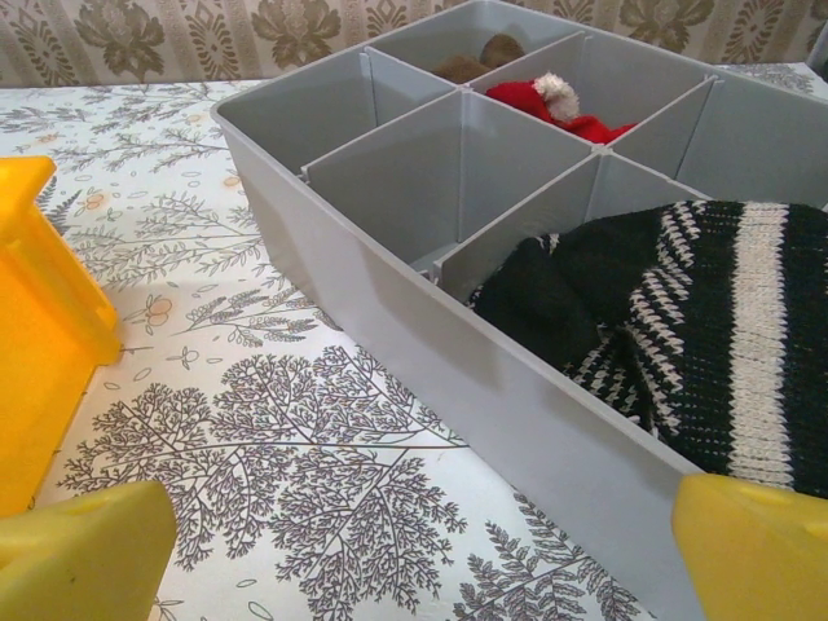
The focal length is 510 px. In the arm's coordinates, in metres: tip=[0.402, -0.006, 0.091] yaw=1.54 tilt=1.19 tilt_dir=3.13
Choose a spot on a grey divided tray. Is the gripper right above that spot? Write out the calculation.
Grey divided tray: at (427, 325)
Where the gripper would land: (434, 603)
Error right in the image ≈ 0.001 m
Error up in the image ≈ 0.055 m
Image right, in the arm's axes = (cos(yaw), sin(yaw)) = (cos(1.54), sin(1.54)) = (0.031, 1.000)
Image up, in the arm's axes = (-sin(yaw), cos(yaw)) = (-1.000, 0.031)
Move = error right × image right + error up × image up = 0.001 × (0.031, 1.000) + 0.055 × (-1.000, 0.031) = (-0.055, 0.003) m
Goal = tip + move = (0.402, -0.006) + (-0.055, 0.003) = (0.347, -0.003) m
Length of the move = √((-0.055)² + 0.003²) = 0.055 m
Lined up (within 0.02 m)? 0.055 ≥ 0.02, so no
